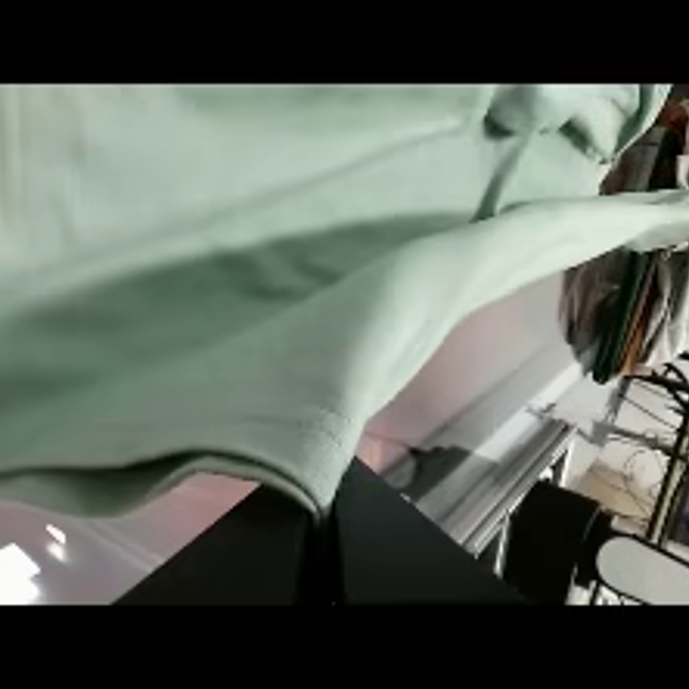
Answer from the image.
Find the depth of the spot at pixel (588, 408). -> It's 1055 mm away.
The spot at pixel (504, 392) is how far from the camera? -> The spot at pixel (504, 392) sits about 750 mm away.
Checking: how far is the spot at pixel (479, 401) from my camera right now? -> 702 mm from the camera.
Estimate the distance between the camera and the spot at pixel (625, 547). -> Estimated at 730 mm.
